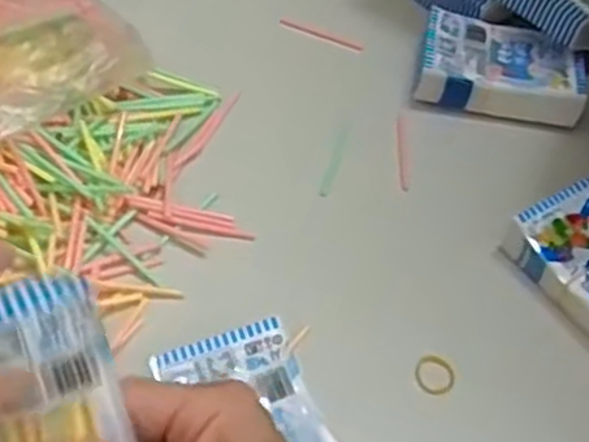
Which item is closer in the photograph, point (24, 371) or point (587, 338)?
point (24, 371)

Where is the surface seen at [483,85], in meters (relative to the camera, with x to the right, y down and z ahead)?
(0.121, -0.087, 0.555)

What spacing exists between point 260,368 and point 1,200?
0.582 feet

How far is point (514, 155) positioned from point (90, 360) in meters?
0.330

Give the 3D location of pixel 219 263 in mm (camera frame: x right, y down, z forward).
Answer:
(-43, 24, 490)

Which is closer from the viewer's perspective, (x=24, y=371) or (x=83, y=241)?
(x=24, y=371)

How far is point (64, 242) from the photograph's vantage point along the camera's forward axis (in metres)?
0.476

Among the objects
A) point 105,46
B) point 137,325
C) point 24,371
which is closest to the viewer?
point 24,371

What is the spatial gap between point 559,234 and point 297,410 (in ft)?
0.576

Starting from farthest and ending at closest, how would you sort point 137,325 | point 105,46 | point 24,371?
point 105,46 → point 137,325 → point 24,371

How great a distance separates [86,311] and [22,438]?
0.053 m

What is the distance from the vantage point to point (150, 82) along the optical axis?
0.567m

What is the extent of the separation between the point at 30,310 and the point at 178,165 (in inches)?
9.58

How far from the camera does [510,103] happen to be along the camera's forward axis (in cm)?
55.9

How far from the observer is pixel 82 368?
30.8 cm

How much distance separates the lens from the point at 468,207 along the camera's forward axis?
0.514 m

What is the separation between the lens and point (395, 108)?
1.882 feet

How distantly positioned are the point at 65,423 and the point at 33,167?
21.6 centimetres

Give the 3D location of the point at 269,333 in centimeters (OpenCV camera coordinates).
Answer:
(-1.3, 5.7, 44.2)

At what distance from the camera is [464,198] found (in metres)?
0.519

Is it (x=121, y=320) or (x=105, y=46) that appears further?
(x=105, y=46)

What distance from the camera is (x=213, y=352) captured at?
435 millimetres

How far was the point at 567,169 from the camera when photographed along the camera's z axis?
0.537 meters
